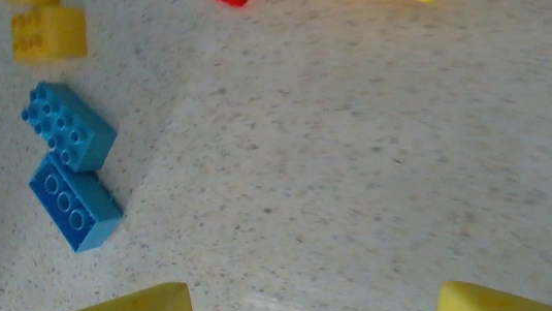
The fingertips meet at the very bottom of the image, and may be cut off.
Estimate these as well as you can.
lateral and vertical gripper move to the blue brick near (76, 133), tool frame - 15.0 cm left, 3.1 cm down.
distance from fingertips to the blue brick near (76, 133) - 22.7 cm.
